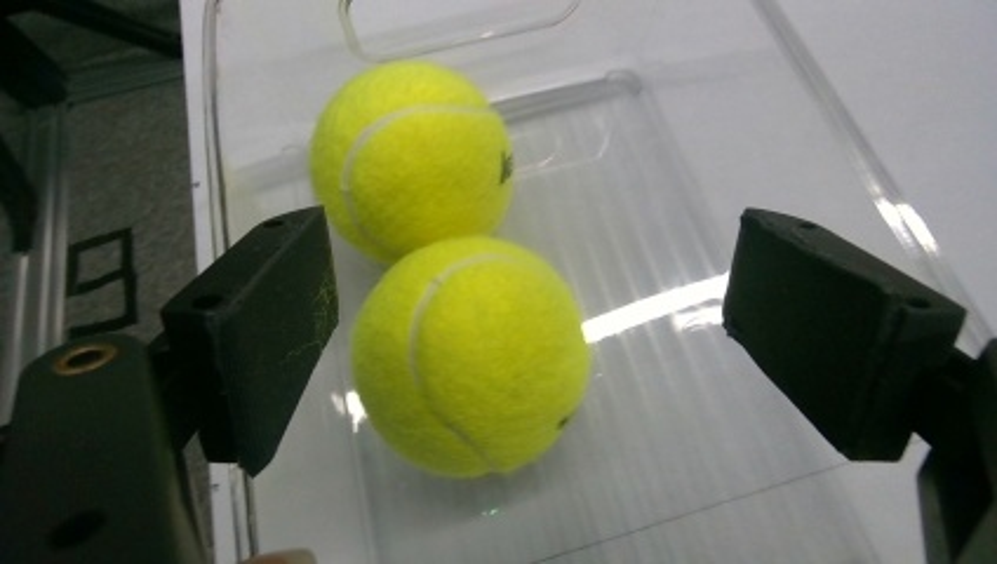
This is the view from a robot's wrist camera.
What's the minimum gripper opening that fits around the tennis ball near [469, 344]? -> 6.4 centimetres
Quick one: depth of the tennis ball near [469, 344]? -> 12.4 centimetres
